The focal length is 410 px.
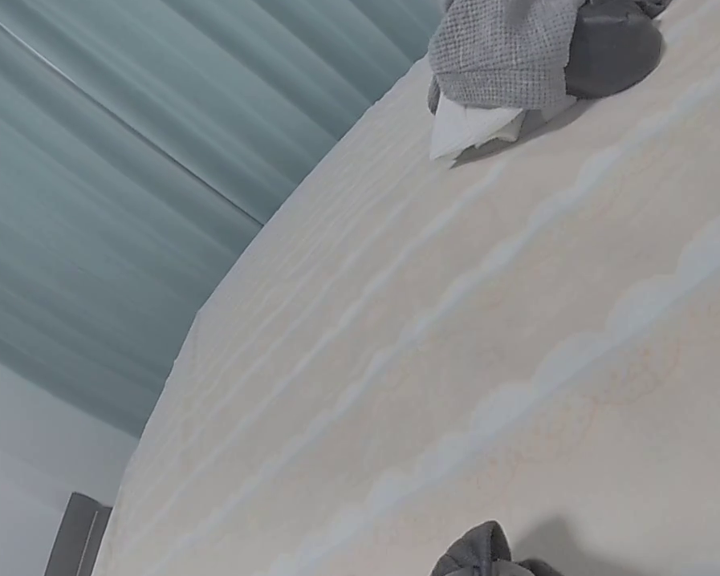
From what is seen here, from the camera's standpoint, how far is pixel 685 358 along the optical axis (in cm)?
8.4

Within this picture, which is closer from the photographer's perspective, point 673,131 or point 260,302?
point 673,131

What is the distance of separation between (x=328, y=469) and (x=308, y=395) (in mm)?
75

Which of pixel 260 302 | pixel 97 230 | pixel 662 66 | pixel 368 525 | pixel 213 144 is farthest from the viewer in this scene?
pixel 97 230

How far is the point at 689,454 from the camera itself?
0.07m

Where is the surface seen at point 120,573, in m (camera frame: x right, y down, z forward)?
(-0.377, 0.386, 0.503)

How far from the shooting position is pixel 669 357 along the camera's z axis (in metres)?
0.09

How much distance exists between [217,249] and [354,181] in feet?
4.12

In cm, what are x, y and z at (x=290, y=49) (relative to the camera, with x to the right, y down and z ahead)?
(-25.0, -76.6, 131.0)

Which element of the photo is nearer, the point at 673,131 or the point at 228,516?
the point at 673,131

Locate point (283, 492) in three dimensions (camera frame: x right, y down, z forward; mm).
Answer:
(-47, 111, 219)

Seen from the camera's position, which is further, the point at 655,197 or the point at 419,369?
the point at 419,369

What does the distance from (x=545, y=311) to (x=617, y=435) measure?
0.06 metres

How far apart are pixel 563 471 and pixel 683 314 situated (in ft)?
0.18

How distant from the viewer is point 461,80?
227 millimetres

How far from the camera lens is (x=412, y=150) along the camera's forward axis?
1.423 feet

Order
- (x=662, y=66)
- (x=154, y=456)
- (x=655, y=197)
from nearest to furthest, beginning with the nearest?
(x=655, y=197)
(x=662, y=66)
(x=154, y=456)

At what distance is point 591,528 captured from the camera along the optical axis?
7.9 cm

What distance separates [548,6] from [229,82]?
1.40 metres

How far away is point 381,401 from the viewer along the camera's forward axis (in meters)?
0.19

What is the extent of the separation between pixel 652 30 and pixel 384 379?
0.24m

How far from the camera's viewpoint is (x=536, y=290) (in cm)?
14.9

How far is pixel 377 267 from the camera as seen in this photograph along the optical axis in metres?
0.30
